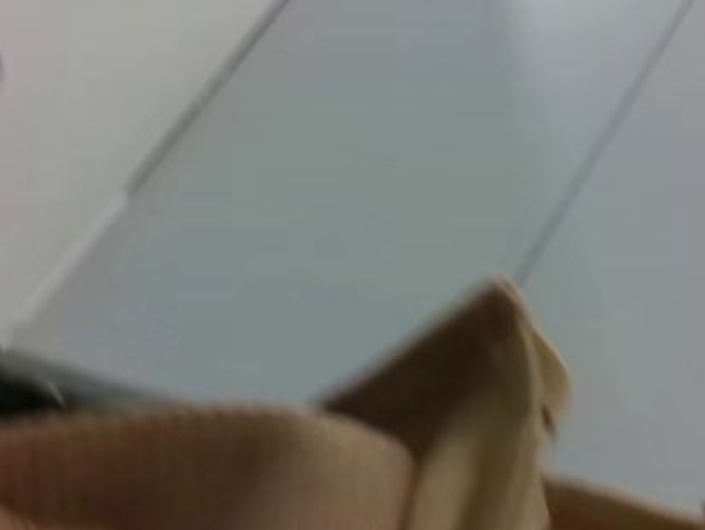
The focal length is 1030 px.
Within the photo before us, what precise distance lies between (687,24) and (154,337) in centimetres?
47.2

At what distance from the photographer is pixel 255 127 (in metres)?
0.918

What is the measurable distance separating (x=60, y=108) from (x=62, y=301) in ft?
0.523

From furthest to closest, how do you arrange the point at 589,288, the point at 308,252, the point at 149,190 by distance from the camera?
the point at 149,190 → the point at 308,252 → the point at 589,288

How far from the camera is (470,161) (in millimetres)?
785

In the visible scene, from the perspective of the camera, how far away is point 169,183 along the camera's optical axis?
91.6 centimetres

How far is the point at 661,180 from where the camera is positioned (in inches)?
27.51

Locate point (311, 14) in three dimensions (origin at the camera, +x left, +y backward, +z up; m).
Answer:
(0.039, -0.991, 0.238)

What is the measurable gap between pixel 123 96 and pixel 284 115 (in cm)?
13.9

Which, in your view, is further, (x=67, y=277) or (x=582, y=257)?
(x=67, y=277)

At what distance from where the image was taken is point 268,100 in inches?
36.82

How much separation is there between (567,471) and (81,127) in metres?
0.520

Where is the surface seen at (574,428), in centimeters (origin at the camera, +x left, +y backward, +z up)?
(-13.2, -60.7, -9.7)

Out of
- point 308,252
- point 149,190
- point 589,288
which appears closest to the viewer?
point 589,288

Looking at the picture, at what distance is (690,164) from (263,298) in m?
0.323

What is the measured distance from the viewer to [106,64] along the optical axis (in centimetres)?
89.4

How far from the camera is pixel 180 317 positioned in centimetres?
80.7

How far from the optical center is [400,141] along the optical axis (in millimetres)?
830

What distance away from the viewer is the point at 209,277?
2.695 feet

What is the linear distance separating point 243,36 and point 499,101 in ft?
0.975

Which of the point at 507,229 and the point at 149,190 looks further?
the point at 149,190

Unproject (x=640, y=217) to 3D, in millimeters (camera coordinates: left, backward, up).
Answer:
(-193, -685, 32)

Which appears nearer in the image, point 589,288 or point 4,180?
point 589,288
